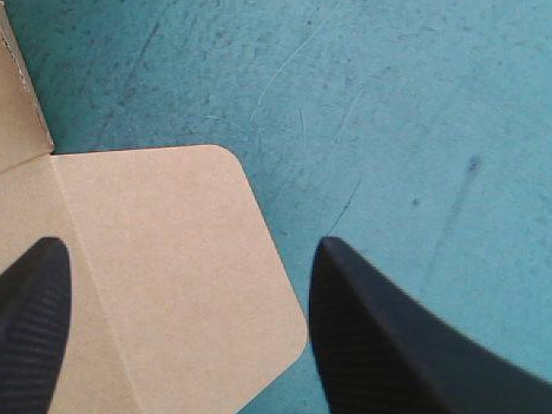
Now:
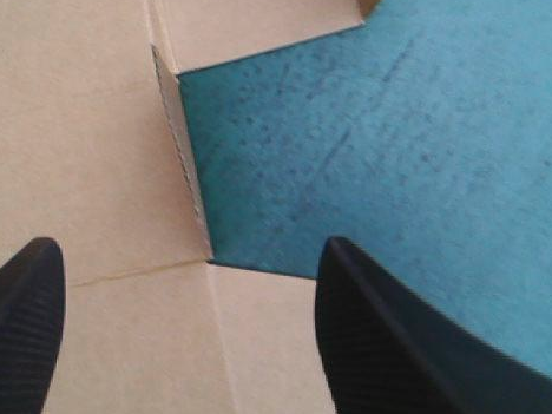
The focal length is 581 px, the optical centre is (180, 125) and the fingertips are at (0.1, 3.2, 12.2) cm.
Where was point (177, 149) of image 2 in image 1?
[12, 60]
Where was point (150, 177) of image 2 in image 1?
out of view
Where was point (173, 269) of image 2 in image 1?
[20, 167]
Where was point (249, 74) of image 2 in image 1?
out of view
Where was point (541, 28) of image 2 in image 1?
out of view
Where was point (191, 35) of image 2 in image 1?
out of view
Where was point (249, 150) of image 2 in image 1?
[76, 53]
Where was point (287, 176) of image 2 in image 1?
[112, 69]
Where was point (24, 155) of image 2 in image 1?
out of view
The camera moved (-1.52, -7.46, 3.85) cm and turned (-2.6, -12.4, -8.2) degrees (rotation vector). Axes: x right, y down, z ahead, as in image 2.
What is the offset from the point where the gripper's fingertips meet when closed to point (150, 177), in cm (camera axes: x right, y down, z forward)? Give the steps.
In image 1: out of view, so can't triangulate
Depth ≈ 31.8 cm
Right of the camera = (x - centre x) · depth / focal length = (150 - 180) · 31.8 / 581 = -1.6 cm
Down from the camera = (y - centre y) · depth / focal length = (177 - 125) · 31.8 / 581 = 2.8 cm
Offset = (right, down, depth) - fingertips = (-1.6, 2.8, 31.8) - (0.1, 3.2, 12.2) = (-1.7, -0.4, 19.6) cm
Between the fingers? no
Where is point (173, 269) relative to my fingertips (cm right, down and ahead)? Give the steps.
In image 1: (20, 167)
Lens distortion: small
Without the rotation = (20, 167) rotated by (2.6, 12.4, 8.2) degrees = (147, 126)
Parallax in y = 126 - 269 = -143 px
Pixels from centre = 126 - 125 = 1 px
Depth = (focal length · move down - pixels from centre · move ahead) / parallax = (581 · (-7.46) - 1 · 3.85) / (-143) = (-4334.26 - 3.85) / (-143) = -4338.11 / (-143) = 30.3 cm
Right of the camera = (x - centre x) · depth / focal length = (173 - 180) · 30.3 / 581 = -0.4 cm
Down from the camera = (y - centre y) · depth / focal length = (269 - 125) · 30.3 / 581 = 7.5 cm
Offset = (right, down, depth) - fingertips = (-0.4, 7.5, 30.3) - (0.1, 3.2, 12.2) = (-0.5, 4.3, 18.1) cm
Between the fingers? no
